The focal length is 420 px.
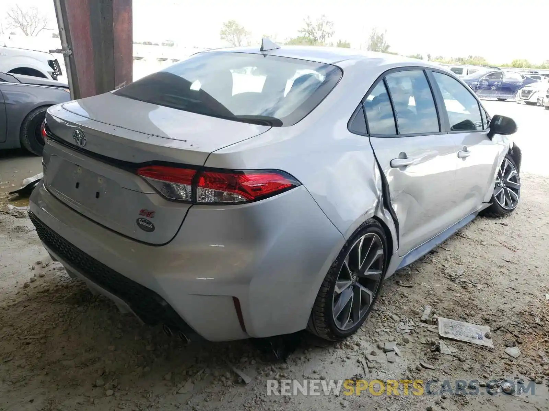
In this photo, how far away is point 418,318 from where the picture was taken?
2592mm

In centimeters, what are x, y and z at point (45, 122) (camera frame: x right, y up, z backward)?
(-114, 41, -210)

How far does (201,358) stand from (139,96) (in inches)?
54.0

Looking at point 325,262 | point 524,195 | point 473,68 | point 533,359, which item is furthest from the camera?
point 473,68

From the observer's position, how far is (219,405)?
1853 millimetres

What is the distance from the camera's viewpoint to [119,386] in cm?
191

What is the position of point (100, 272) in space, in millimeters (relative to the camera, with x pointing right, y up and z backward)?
(-733, -280, -1772)

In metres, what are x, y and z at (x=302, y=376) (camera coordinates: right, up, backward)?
(0.14, -0.84, -2.05)

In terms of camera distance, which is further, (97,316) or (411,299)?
(411,299)

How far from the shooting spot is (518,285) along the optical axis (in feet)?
10.1

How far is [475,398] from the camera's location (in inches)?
79.1

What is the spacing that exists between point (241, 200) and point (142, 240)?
434 millimetres

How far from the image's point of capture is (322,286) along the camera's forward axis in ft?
6.39

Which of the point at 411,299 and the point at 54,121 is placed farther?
the point at 411,299

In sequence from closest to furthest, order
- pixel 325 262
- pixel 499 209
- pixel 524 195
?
1. pixel 325 262
2. pixel 499 209
3. pixel 524 195

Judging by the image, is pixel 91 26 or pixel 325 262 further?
pixel 91 26

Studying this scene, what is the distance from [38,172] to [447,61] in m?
29.4

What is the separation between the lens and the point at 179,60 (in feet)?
8.92

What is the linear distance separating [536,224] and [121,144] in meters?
4.14

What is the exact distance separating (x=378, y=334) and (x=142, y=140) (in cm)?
168

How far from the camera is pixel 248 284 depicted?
161 centimetres

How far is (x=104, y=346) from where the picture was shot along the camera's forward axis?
7.04 feet

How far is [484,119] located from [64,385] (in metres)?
3.48
